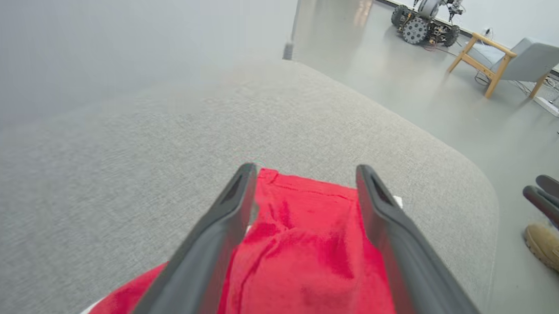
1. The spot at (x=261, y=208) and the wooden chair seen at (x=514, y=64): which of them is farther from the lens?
The wooden chair seen at (x=514, y=64).
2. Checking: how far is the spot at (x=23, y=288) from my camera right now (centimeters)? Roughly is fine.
About 16 cm.
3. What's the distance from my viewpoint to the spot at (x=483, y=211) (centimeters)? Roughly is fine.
About 31 cm.
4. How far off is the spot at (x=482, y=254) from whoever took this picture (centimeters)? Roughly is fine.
About 26 cm.
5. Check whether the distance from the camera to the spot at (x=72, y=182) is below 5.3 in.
No.
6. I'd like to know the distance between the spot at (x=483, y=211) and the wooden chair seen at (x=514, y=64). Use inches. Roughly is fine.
About 71 in.
